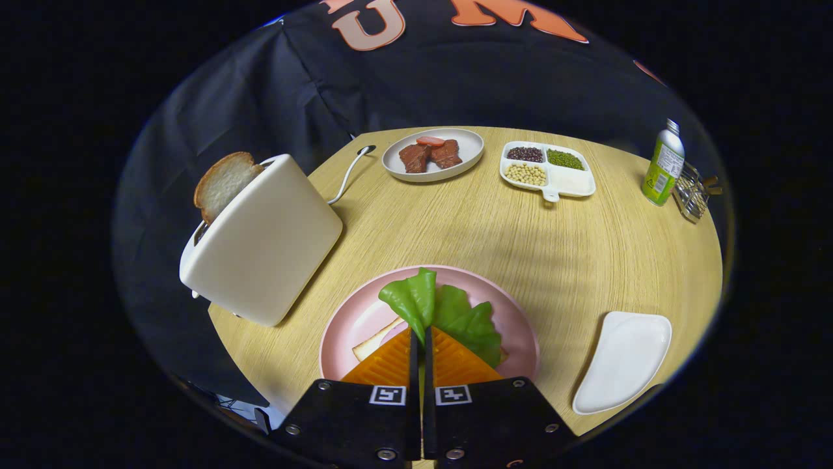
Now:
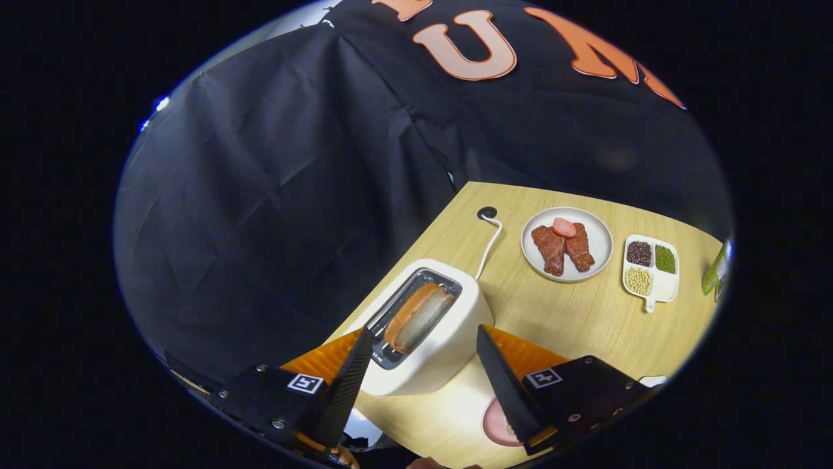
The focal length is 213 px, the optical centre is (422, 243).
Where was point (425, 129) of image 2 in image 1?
[330, 97]
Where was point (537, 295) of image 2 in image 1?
[396, 199]
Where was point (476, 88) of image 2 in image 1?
[375, 57]
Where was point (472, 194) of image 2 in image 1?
[359, 141]
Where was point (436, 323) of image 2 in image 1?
[244, 189]
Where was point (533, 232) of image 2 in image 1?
[401, 151]
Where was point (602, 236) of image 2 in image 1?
[474, 143]
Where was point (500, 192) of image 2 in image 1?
[385, 135]
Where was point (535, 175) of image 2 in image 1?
[428, 123]
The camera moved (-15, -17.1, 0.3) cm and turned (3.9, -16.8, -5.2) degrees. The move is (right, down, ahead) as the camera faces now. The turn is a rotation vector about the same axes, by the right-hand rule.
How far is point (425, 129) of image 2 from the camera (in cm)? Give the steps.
Match in image 1: (330, 97)
Lens distortion: too large to triangulate
Estimated depth ≈ 80.8 cm
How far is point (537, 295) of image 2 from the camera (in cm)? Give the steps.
Match in image 1: (396, 199)
Lens distortion: too large to triangulate
Estimated depth ≈ 34.8 cm
